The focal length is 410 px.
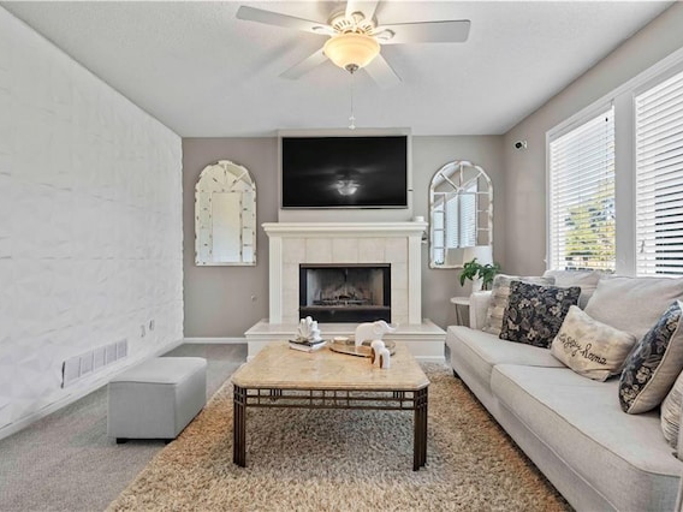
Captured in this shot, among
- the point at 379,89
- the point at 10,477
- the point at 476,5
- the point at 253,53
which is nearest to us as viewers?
the point at 10,477

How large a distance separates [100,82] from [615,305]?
4.05m

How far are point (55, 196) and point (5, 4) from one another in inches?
45.4

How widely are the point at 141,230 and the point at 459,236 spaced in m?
3.59

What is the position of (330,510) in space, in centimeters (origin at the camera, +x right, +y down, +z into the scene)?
(-5, 107, 171)

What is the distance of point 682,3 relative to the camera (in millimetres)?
2307

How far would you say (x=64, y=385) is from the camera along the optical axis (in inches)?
113

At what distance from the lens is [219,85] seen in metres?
3.47

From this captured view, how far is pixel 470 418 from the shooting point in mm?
2629

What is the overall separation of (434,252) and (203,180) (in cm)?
299

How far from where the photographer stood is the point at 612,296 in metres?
2.38

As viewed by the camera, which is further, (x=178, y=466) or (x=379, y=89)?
(x=379, y=89)

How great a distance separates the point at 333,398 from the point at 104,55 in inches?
114

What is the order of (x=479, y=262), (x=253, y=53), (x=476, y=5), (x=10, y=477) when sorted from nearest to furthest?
(x=10, y=477), (x=476, y=5), (x=253, y=53), (x=479, y=262)

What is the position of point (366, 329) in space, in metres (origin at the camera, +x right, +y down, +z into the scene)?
(0.16, 0.48, 2.62)

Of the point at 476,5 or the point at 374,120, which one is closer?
the point at 476,5

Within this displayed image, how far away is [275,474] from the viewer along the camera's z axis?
1.98 metres

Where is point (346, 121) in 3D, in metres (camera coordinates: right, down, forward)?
(0.06, -1.48, 4.49)

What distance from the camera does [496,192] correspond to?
4978 mm

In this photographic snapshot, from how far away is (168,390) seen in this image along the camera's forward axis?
90.9 inches

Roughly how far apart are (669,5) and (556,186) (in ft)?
5.43

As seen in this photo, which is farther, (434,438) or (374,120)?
(374,120)

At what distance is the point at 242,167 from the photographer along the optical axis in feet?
16.4
